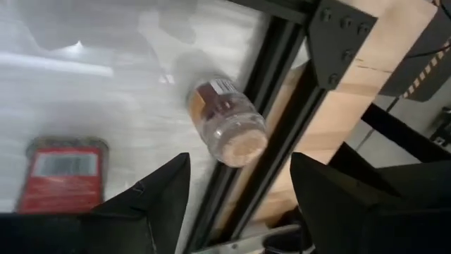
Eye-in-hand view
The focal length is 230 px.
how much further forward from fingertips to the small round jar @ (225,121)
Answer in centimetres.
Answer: 3.0 centimetres
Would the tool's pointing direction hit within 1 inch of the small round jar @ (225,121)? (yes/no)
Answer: Yes
